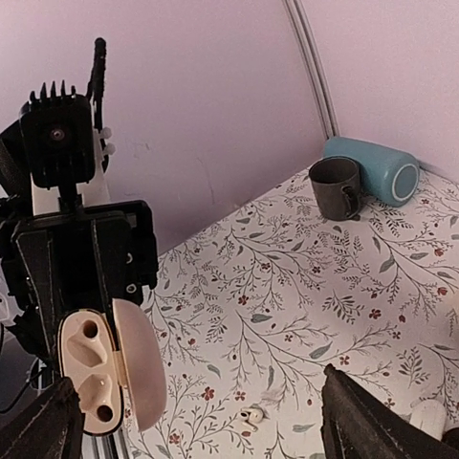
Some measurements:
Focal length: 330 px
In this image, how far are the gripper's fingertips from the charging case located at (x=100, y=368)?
It measures 4.4 cm.
